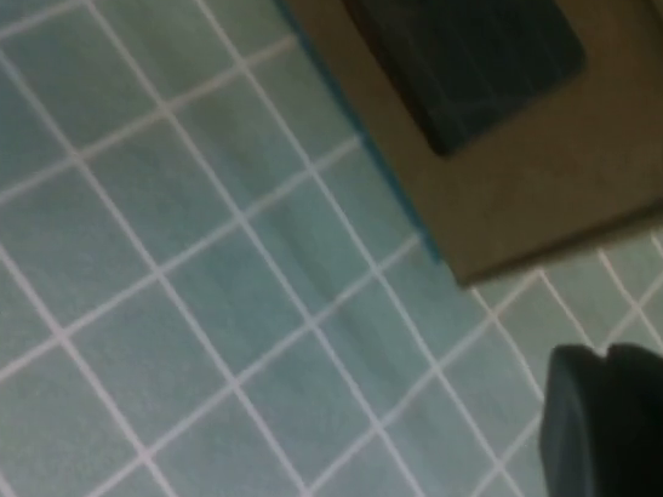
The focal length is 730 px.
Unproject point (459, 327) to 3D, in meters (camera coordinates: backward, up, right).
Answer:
(-0.325, -0.035, 0.057)

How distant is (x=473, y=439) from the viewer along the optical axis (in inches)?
12.38

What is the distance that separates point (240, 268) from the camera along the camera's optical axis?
283 millimetres

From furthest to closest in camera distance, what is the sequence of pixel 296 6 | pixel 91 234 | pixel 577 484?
pixel 296 6 → pixel 91 234 → pixel 577 484

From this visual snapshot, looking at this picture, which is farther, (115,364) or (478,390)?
(478,390)

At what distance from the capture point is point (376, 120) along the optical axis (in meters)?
0.306

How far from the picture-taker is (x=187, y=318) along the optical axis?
269mm

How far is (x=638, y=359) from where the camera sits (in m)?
0.108

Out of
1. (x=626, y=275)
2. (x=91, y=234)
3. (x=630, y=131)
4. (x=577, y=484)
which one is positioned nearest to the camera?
(x=577, y=484)

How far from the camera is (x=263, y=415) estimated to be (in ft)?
0.898

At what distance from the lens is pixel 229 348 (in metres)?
0.274

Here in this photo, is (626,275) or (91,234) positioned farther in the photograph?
(626,275)

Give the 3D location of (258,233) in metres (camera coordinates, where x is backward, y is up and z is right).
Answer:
(-0.291, 0.006, -0.029)

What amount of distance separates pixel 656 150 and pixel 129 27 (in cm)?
19.5

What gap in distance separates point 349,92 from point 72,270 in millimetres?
135

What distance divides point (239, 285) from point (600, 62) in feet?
0.484

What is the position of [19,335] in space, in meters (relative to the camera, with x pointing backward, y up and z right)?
(-0.242, -0.029, -0.103)

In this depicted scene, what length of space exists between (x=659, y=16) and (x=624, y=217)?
0.065 m

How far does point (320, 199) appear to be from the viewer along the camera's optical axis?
0.307m

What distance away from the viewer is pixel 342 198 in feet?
1.024

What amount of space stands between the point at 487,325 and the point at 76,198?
184 millimetres

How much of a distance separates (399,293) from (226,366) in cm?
8.4

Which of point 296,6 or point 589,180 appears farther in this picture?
point 296,6
